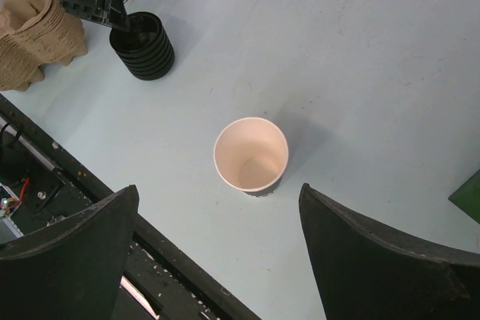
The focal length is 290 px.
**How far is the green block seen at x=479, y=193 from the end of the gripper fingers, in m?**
0.327

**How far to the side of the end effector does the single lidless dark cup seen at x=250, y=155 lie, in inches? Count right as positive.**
1.8

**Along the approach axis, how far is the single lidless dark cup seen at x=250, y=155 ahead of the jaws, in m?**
0.189

